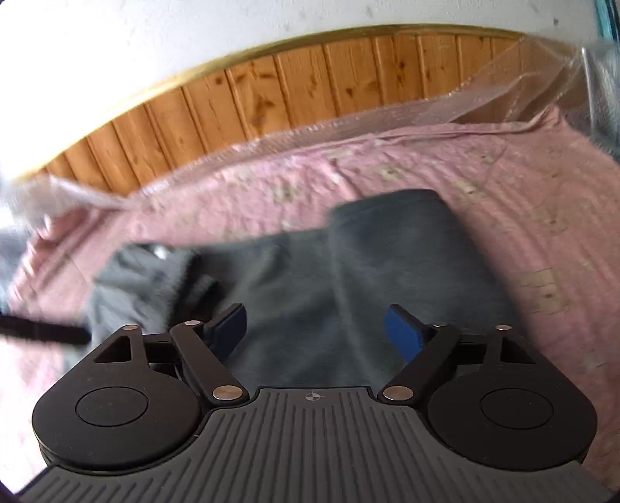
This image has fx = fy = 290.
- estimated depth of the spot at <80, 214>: 50.9 cm
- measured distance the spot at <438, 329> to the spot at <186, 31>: 57.2 cm
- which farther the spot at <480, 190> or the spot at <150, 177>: The spot at <150, 177>
